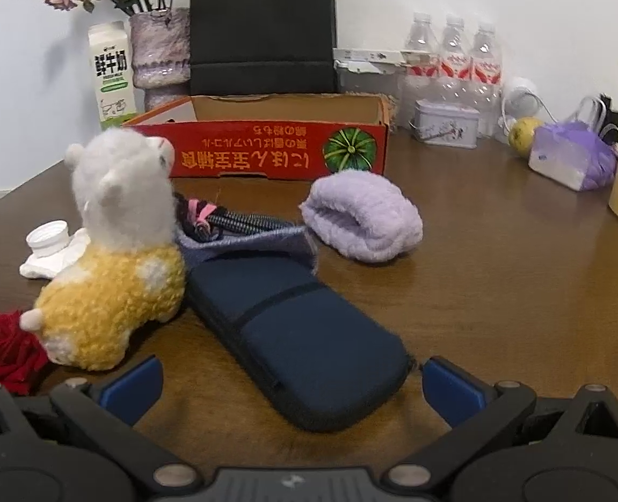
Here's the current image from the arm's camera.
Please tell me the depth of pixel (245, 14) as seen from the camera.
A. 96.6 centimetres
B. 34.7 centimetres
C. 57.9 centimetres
C
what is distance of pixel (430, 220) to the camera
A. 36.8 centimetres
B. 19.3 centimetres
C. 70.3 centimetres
A
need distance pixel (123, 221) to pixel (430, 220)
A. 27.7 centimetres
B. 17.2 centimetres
A
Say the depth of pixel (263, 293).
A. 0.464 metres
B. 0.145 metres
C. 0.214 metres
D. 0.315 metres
C
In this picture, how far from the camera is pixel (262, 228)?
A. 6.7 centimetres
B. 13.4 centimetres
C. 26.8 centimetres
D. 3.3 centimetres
C
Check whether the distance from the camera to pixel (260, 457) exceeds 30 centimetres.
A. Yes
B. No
B
